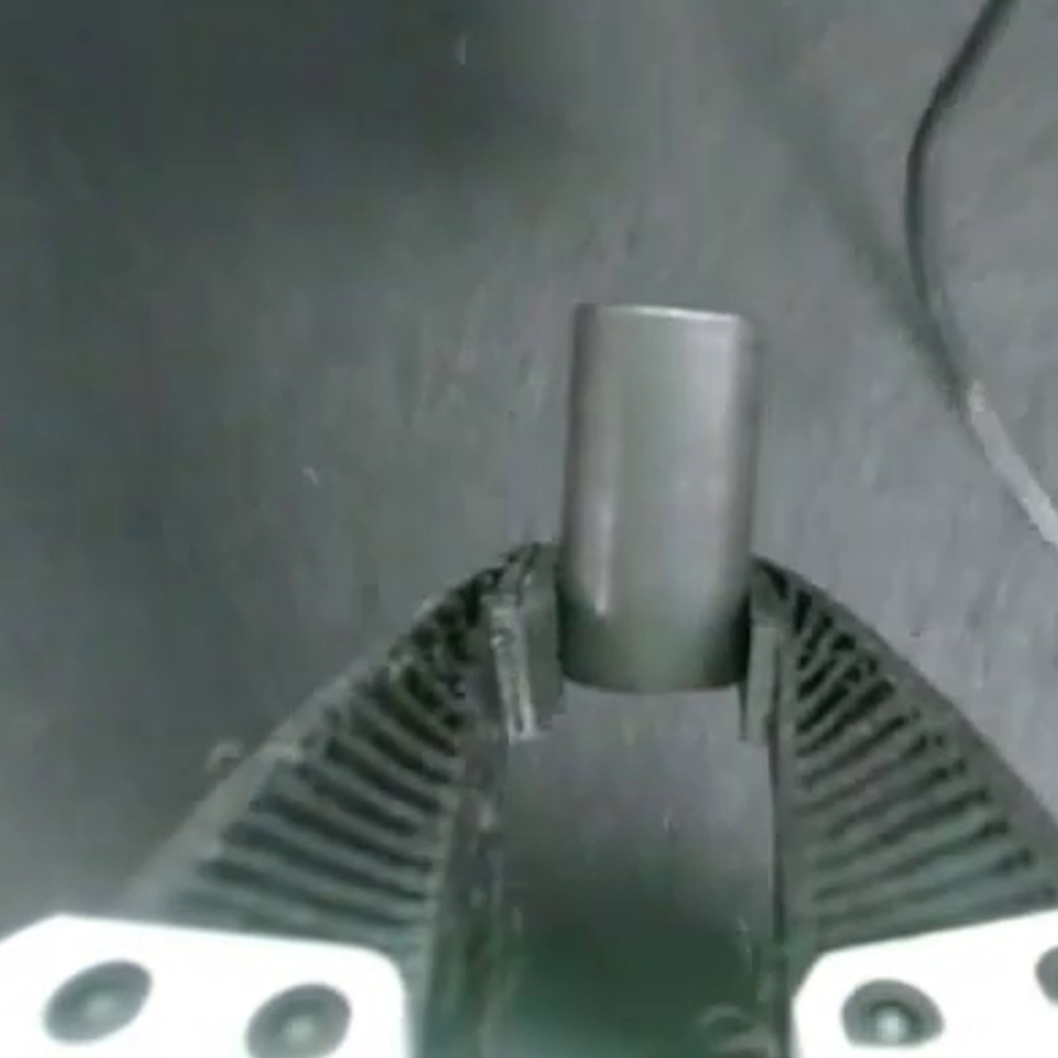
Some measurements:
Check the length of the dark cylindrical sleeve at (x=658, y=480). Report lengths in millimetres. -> 38 millimetres.
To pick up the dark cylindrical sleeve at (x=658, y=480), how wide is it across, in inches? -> 0.7 inches.
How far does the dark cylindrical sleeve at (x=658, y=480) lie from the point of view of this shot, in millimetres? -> 118 millimetres.
